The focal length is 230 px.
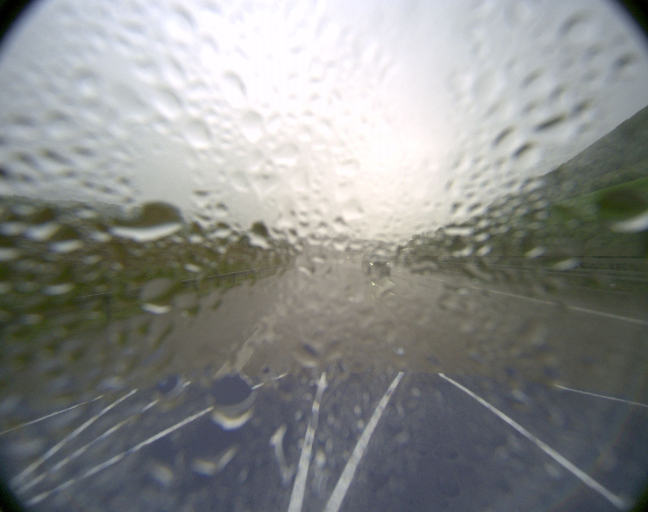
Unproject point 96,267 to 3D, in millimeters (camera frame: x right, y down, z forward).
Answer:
(-10967, 404, 10901)

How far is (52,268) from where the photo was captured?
9.29m

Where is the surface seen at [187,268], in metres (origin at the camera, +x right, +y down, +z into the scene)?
(-10.06, 0.74, 16.58)

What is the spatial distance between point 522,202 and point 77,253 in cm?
6465

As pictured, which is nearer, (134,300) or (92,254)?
(134,300)

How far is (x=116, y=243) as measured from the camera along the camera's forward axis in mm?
14675

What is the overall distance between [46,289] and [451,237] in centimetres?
7936

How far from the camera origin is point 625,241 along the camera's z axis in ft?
84.2

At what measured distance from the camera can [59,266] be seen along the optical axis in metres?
9.65

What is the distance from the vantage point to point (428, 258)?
23.9 metres

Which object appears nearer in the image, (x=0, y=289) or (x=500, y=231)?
(x=0, y=289)

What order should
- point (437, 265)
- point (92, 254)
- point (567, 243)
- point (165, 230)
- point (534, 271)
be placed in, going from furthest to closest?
point (567, 243) > point (165, 230) > point (437, 265) > point (92, 254) > point (534, 271)

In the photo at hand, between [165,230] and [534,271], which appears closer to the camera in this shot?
[534,271]

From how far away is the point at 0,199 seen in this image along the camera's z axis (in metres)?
13.2

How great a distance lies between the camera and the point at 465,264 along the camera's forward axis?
667 inches

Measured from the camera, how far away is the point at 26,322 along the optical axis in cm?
445

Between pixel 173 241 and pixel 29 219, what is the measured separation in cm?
930

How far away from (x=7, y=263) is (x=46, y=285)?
171cm

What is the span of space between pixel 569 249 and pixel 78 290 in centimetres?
4884

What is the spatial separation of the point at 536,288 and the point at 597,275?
2542mm

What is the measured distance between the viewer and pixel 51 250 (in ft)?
34.6

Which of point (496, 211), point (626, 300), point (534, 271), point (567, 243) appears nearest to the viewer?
point (626, 300)

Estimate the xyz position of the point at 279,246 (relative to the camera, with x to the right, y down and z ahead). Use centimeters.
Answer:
(-1089, -282, 5354)
